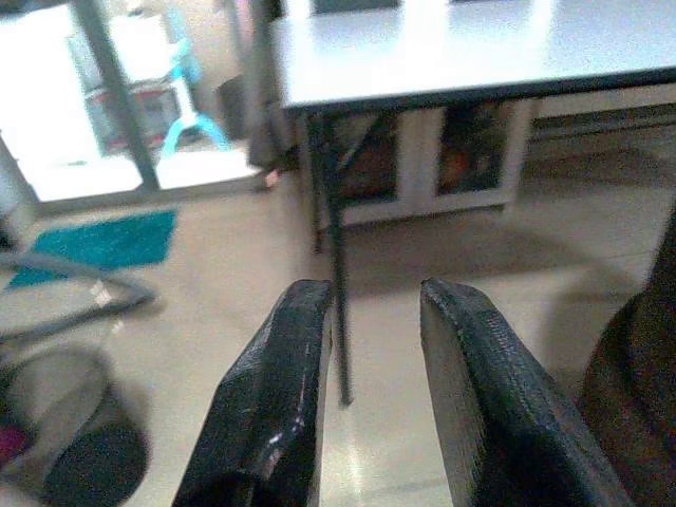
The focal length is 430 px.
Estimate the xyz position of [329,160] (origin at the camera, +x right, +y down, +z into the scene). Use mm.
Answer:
(-18, -135, 621)

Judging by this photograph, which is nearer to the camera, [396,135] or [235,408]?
[235,408]

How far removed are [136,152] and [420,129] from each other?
97.5 centimetres

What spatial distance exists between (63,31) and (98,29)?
0.367 feet

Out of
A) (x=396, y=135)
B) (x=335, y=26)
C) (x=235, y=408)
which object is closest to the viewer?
(x=235, y=408)

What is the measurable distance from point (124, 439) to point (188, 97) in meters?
1.08

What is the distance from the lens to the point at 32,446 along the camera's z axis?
88.9 cm

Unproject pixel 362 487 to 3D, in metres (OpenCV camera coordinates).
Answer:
(0.040, 0.443, 0.822)

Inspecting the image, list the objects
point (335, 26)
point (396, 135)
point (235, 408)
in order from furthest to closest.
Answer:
point (396, 135) → point (335, 26) → point (235, 408)

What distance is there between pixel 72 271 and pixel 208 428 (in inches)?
39.65

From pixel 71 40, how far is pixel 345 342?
1238 mm

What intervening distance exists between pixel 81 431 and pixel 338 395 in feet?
1.73

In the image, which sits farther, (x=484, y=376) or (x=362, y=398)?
(x=362, y=398)

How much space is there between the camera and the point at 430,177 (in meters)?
1.29

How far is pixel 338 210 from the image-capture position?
691 millimetres

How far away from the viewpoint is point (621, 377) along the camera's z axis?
24.13 inches

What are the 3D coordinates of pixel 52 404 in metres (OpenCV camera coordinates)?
(-0.626, 0.324, 0.935)

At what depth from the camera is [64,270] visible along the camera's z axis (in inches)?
35.36

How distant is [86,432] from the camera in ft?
2.89

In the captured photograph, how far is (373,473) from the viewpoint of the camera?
0.84 metres

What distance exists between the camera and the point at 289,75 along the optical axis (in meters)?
0.62

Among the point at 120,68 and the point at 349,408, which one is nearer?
the point at 349,408

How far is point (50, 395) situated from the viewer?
0.93 meters
